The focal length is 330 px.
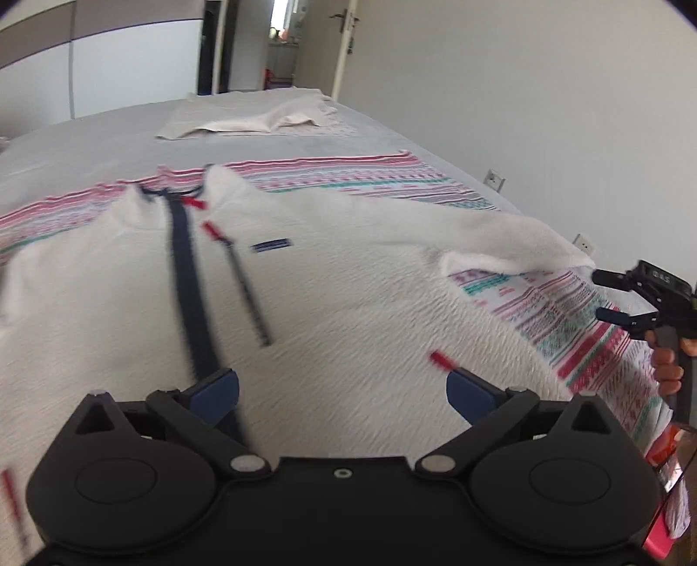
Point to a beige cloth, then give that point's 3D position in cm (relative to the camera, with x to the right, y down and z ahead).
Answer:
[252, 119], at (-22.2, -44.5, 72.0)

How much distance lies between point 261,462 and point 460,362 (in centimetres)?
24.6

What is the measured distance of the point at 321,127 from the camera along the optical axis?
2.726 ft

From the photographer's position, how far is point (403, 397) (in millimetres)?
241

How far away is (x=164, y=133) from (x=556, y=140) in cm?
132.5

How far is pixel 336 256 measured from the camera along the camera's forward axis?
1.178ft

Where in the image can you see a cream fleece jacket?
[349,304]

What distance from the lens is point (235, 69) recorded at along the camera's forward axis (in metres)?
2.850

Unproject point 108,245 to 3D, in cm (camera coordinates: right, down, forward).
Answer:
(-27.7, -5.8, 31.3)

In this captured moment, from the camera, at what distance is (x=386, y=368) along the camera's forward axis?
260 millimetres

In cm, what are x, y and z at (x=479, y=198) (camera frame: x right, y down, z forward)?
(28.8, -19.7, 60.3)

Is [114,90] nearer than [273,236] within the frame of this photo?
No

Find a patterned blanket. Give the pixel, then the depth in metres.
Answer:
(580, 321), 0.363 metres

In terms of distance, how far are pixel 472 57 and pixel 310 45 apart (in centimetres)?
146.0

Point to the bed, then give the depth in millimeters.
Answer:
(87,144), 615 millimeters

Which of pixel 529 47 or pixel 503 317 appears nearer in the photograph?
pixel 503 317

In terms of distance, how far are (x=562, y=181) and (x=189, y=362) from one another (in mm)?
1320

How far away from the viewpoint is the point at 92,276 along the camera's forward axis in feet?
0.903

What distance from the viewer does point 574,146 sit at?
0.878 metres

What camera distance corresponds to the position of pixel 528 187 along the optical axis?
1121 millimetres

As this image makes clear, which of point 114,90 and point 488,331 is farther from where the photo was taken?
point 114,90
